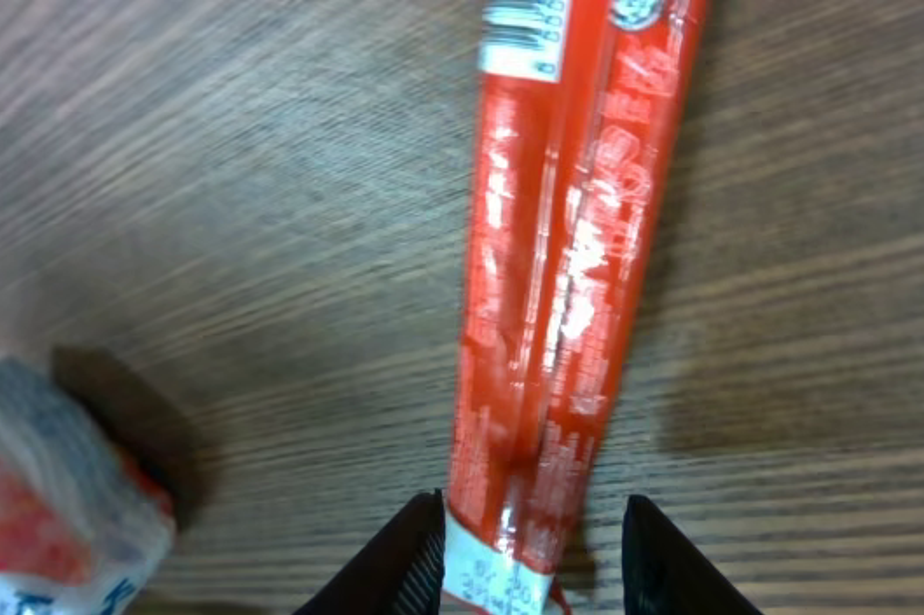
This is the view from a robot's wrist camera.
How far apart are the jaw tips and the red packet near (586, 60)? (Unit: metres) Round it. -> 0.07 metres
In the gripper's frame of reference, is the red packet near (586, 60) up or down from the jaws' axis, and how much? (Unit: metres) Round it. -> 0.07 metres up
